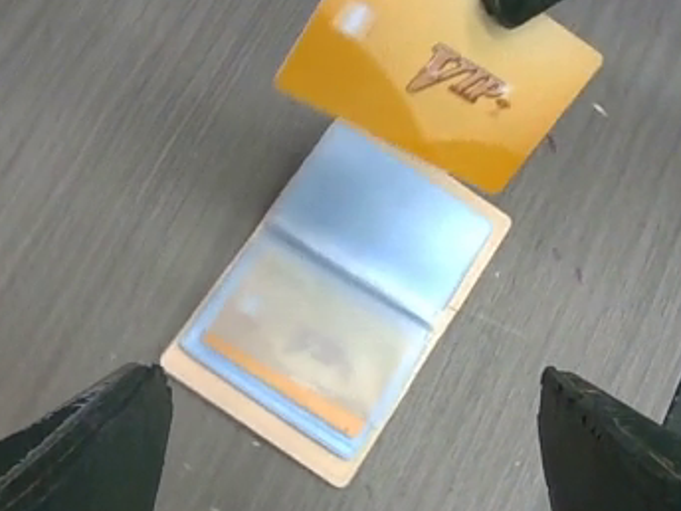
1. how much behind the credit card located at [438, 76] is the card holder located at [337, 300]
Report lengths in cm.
15.5
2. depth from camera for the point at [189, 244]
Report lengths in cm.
37.8
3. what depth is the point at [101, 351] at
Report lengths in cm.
36.2
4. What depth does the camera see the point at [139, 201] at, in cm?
38.1
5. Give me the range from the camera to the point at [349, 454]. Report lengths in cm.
35.3
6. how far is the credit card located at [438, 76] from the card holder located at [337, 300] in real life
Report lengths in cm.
17.2
